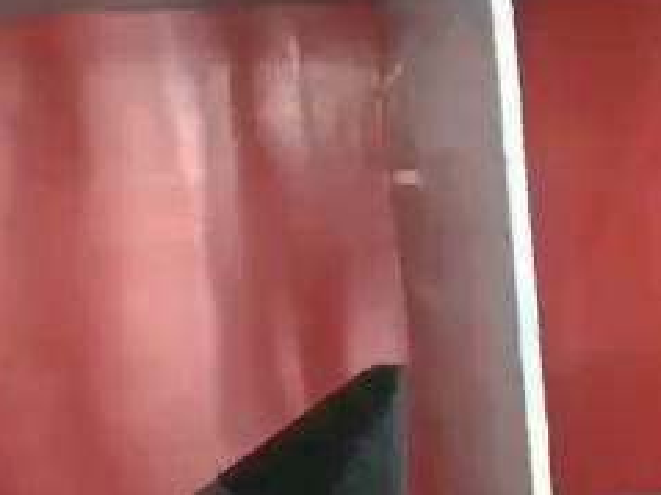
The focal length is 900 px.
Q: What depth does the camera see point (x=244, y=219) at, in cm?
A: The depth is 29.4 cm.
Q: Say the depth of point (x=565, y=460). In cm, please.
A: I'd say 30.5 cm.
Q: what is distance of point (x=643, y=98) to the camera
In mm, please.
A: Roughly 297 mm from the viewpoint.
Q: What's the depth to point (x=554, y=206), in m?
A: Point (x=554, y=206) sits about 0.298 m away.
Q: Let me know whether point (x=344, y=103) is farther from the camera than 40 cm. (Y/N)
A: N
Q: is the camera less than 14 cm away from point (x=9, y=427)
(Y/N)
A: N
